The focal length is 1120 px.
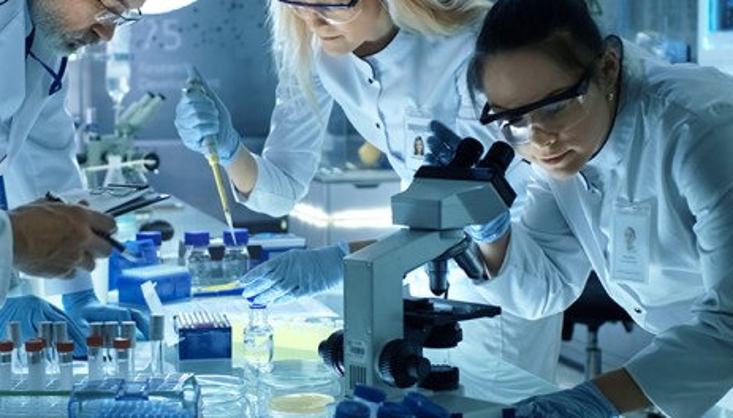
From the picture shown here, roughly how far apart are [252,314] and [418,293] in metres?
0.49

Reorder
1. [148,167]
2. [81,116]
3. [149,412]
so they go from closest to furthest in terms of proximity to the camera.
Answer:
[149,412] → [148,167] → [81,116]

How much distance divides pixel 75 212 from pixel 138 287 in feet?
3.82

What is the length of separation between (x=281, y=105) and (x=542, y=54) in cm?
152

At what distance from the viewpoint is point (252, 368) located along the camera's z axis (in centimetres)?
201

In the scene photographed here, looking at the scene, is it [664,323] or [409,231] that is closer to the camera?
[409,231]

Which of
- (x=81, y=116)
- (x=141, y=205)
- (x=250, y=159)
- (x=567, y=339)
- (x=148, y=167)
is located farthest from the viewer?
(x=81, y=116)

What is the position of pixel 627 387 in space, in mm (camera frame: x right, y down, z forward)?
(371, 253, 1638)

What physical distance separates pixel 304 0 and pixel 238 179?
2.24 ft

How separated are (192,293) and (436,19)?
91cm

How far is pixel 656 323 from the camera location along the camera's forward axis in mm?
2043

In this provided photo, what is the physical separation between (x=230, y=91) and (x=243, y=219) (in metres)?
1.22

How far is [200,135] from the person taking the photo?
2867 millimetres

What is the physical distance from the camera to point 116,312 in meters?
2.34

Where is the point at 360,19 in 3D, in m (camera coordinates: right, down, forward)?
(-0.01, -0.44, 2.61)

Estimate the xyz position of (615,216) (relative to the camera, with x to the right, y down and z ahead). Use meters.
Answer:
(0.41, 0.01, 1.90)

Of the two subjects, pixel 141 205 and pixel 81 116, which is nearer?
pixel 141 205

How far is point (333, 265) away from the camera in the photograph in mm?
2306

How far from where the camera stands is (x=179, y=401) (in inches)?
56.7

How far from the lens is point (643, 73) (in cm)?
185

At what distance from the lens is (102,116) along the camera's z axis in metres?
6.87

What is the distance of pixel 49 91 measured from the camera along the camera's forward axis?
2.55 metres
